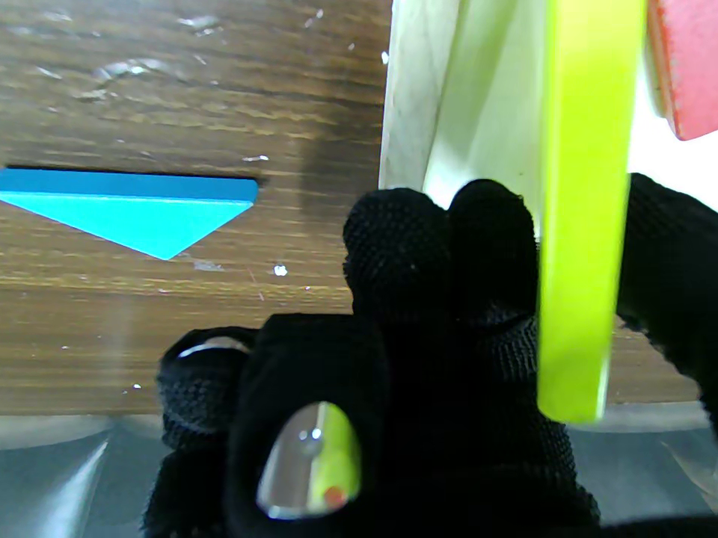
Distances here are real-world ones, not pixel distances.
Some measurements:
As the crow flies, the point at (39, 286) to the point at (645, 51) is 0.212 metres.
The image puts the point at (510, 146) at a depth of 0.098 metres.
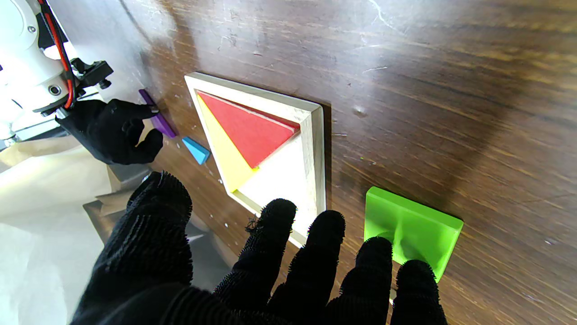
As the crow flies, the point at (263, 168) to the point at (341, 14) is 0.152 metres.
The image puts the point at (378, 298) at a depth of 0.098 metres.
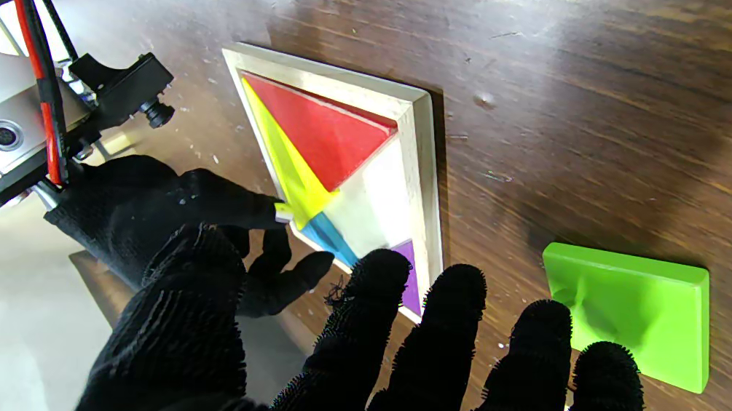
As the crow flies, the point at (284, 195) to the point at (711, 371) is 0.269 metres.
The image puts the point at (284, 195) at a depth of 0.316 metres.
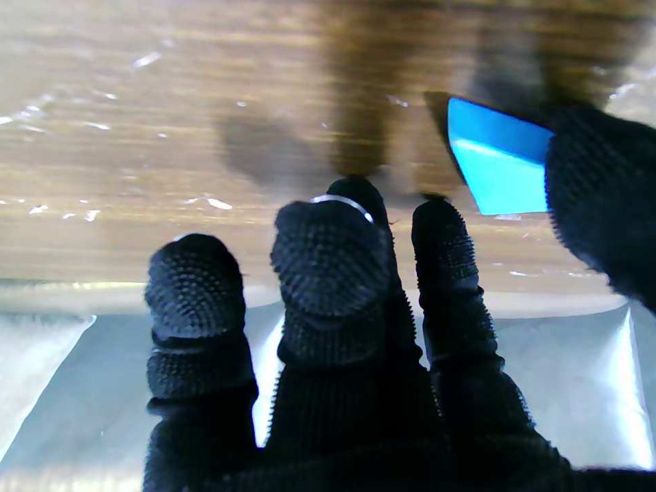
As the crow flies, the point at (354, 154) to the point at (114, 231) is 0.140 metres.
The image puts the point at (354, 154) at a depth of 0.091 metres.
